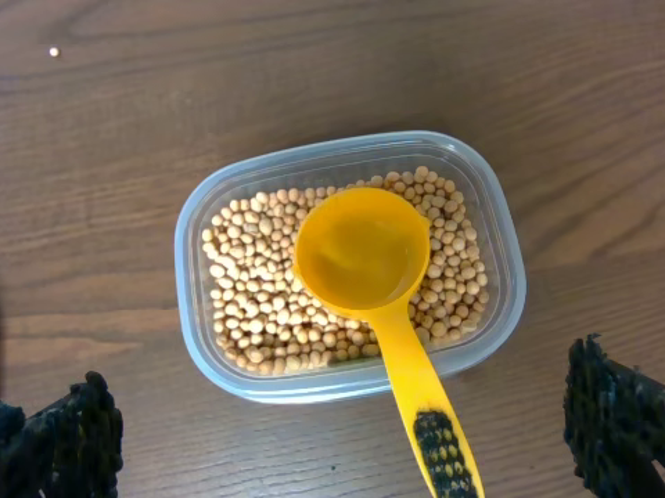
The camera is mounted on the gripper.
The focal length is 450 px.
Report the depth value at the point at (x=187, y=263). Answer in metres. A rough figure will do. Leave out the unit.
0.22
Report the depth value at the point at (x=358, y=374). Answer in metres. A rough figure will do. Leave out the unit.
0.20
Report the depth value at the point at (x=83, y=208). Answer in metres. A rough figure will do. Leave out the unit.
0.30
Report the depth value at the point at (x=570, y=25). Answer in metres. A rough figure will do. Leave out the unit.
0.32
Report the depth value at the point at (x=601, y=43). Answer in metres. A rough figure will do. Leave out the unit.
0.32
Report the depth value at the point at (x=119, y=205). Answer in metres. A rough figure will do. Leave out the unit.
0.30
